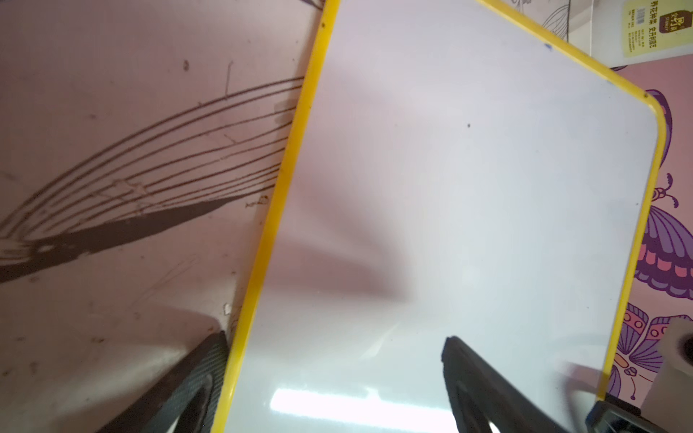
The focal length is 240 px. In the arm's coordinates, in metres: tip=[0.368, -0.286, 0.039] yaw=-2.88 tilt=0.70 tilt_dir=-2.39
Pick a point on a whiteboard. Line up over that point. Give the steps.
Whiteboard: pixel (463, 221)
Where the gripper would land: (311, 326)
Offset right in the picture ≈ 0.071 m
Offset up in the picture ≈ 0.041 m
Picture right, in the arm's axes = (cos(yaw), sin(yaw)) = (cos(-2.88), sin(-2.88)) = (-0.966, -0.259)
Picture up, in the arm's axes = (-sin(yaw), cos(yaw)) = (0.259, -0.966)
Move = offset right × picture right + offset up × picture up = 0.071 × (-0.966, -0.259) + 0.041 × (0.259, -0.966) = (-0.058, -0.058) m
Goal = tip + move = (0.368, -0.286) + (-0.058, -0.058) = (0.310, -0.344) m
Length of the move = √((-0.058)² + (-0.058)²) = 0.082 m
Lined up already (within 0.02 m)? 0.082 ≥ 0.02, so no
